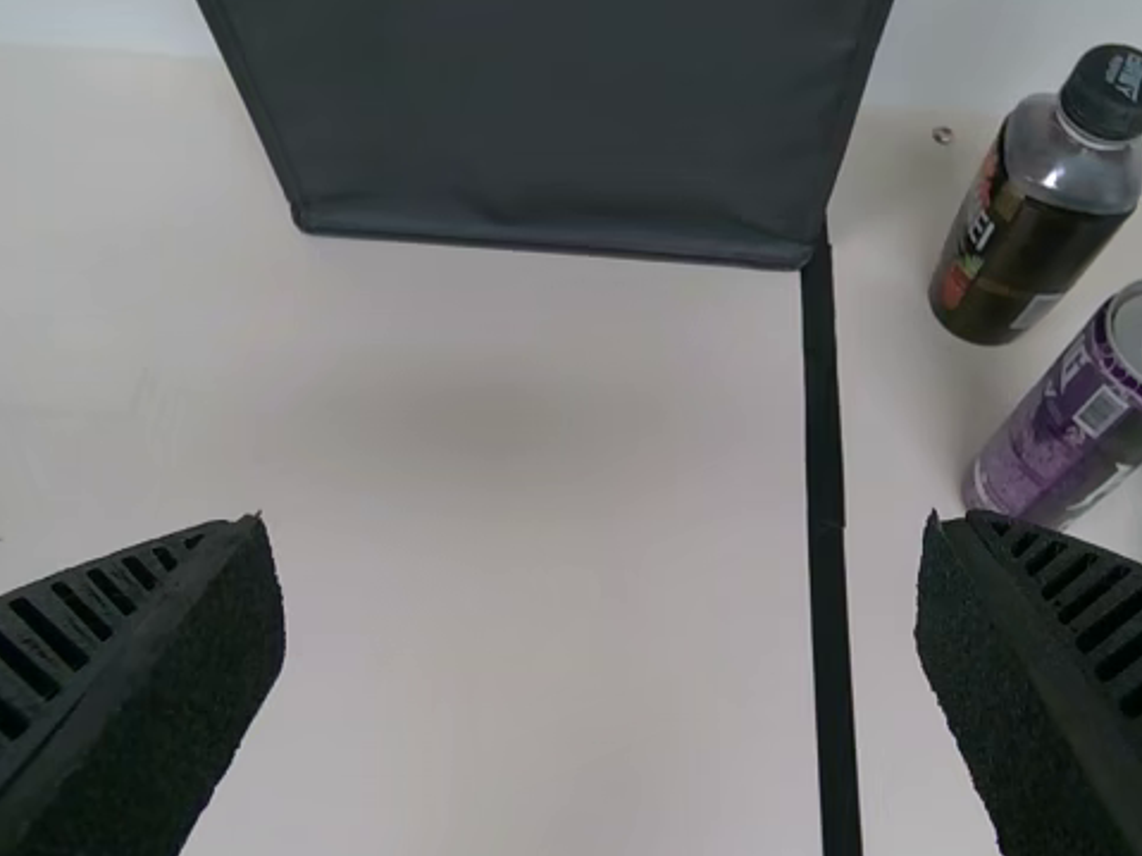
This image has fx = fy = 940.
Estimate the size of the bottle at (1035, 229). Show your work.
Physical size: about 16.6 cm
Opposite edges: (977, 342), (1130, 48)
Size in the image = sqrt((1130 - 977)^2 + (342 - 48)^2) = 331 px
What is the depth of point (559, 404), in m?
0.49
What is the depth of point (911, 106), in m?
0.61
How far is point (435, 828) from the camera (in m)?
0.40
